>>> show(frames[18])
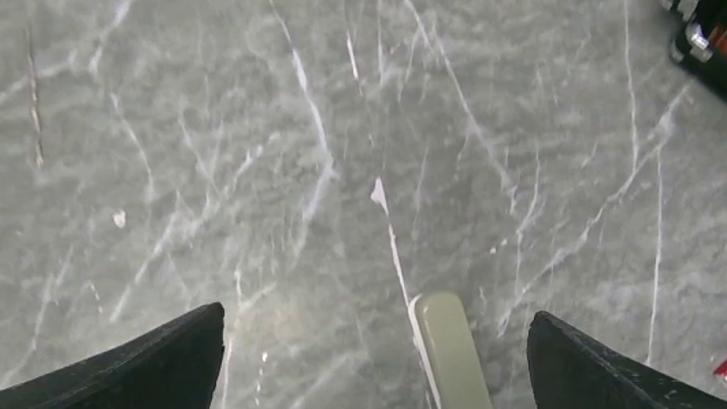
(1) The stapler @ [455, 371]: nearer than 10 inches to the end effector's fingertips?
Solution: yes
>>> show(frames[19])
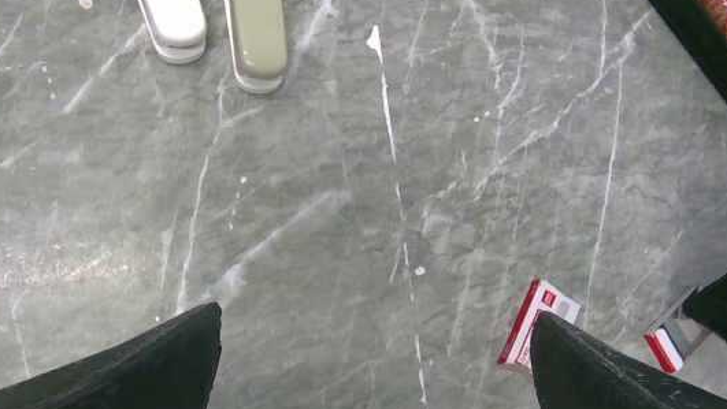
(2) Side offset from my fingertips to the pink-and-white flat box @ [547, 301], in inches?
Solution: right: 4.4 inches
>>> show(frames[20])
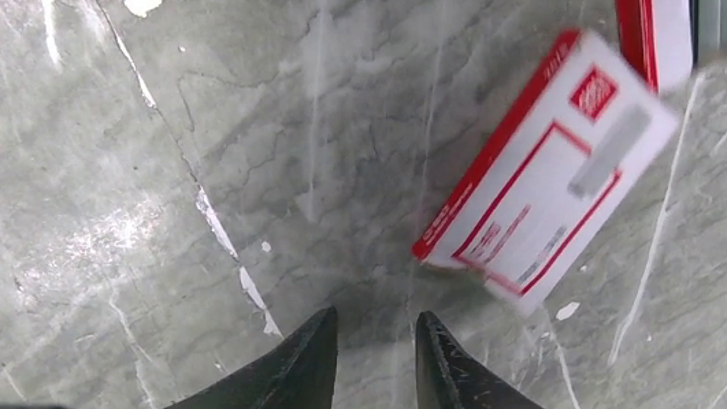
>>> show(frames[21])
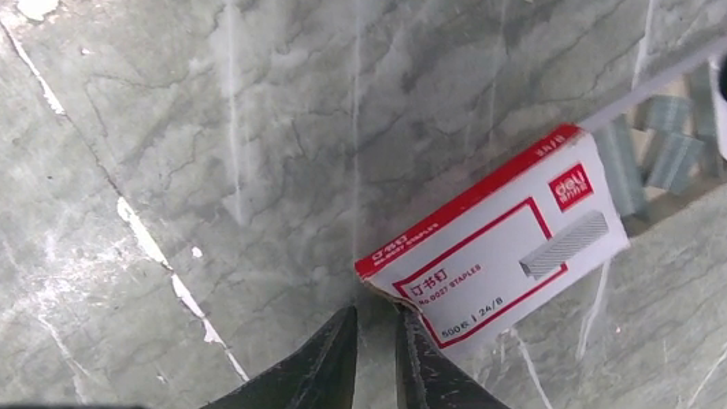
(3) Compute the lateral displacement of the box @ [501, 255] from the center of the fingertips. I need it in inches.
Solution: right: 1.3 inches
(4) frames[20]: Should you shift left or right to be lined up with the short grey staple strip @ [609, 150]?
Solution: right
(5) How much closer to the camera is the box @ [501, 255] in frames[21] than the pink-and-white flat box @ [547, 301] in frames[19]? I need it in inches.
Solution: 9.4 inches
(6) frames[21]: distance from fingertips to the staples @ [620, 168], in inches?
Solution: about 3.2 inches
